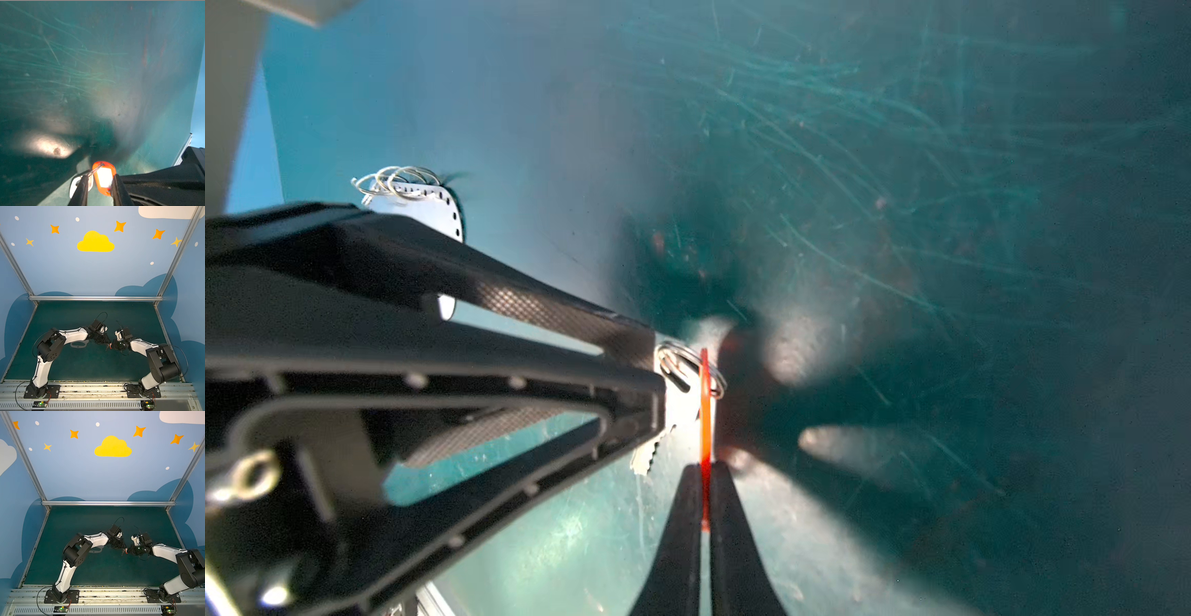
For alignment with the silver key at (650, 456), would you move the gripper left or right?
A) right
B) left
Answer: B)
to point at the grey holed plate at (442, 219) how must the gripper move in left right and up down
A) left by 0.147 metres, then up by 0.028 metres
B) right by 0.147 metres, then down by 0.028 metres
C) left by 0.147 metres, then down by 0.028 metres
D) right by 0.147 metres, then up by 0.028 metres
Answer: A)
If we only count the gripper's forward direction, how far is the silver key at (650, 456) from the fingertips?
A) 0.026 metres
B) 0.013 metres
Answer: A)
